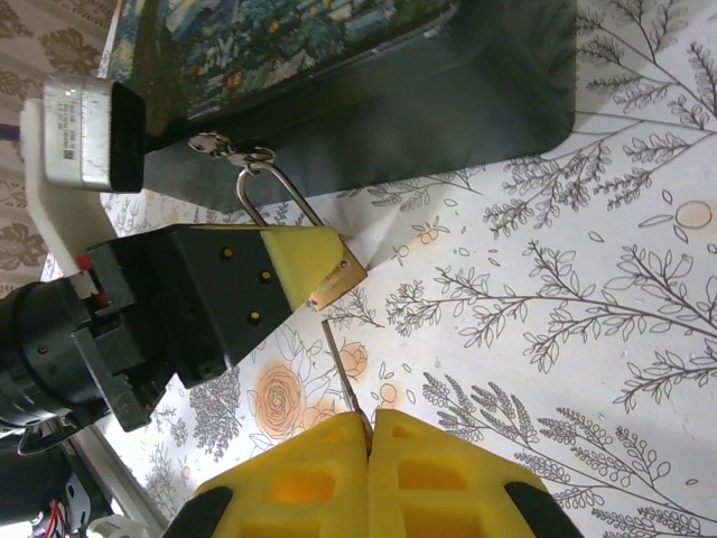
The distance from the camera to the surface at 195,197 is 27.2 centimeters.
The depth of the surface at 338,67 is 12.3 centimeters.
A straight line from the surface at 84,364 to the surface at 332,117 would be 12.8 centimeters long.
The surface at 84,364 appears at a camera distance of 16.1 centimeters.
